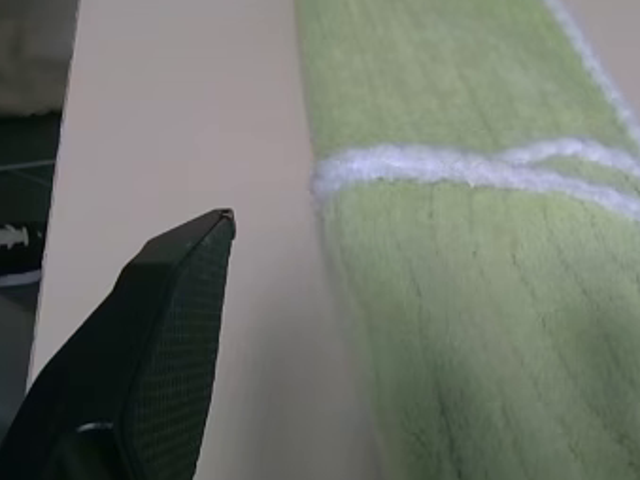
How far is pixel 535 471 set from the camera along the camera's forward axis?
0.601ft

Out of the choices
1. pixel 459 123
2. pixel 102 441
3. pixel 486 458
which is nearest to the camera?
pixel 102 441

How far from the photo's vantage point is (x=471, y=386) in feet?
0.645

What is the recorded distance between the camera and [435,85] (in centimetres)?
26.8

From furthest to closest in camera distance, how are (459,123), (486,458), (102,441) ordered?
1. (459,123)
2. (486,458)
3. (102,441)

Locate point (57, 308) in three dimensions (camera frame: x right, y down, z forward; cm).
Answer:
(-7.2, 1.9, 21.4)

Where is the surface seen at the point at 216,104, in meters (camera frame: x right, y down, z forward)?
(-0.037, -0.049, 0.269)

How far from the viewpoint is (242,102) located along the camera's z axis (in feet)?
0.885

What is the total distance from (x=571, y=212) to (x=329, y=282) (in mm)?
80

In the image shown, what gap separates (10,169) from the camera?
1.247m

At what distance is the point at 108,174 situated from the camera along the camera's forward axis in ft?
0.808

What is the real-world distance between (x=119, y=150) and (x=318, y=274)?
84 millimetres

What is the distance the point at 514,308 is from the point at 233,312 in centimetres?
8.0

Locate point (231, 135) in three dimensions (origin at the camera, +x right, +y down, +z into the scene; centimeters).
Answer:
(-3.0, -3.6, 25.9)

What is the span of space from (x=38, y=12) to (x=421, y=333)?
1.373m

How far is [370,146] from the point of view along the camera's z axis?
0.811 ft

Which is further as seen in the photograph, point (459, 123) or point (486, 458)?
point (459, 123)

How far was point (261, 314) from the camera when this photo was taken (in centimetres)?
21.4

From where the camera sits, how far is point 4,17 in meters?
1.420

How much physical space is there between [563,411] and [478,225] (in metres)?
0.062

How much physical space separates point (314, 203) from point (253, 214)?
1.9 cm

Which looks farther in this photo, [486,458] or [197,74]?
[197,74]

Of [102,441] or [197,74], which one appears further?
[197,74]
